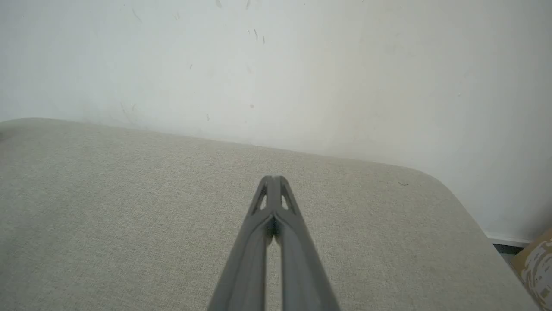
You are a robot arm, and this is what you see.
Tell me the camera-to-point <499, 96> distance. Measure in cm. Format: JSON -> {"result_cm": 43.7}
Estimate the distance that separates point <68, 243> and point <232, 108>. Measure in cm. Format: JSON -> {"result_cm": 41.4}
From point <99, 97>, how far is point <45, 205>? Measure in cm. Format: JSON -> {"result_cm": 46.3}
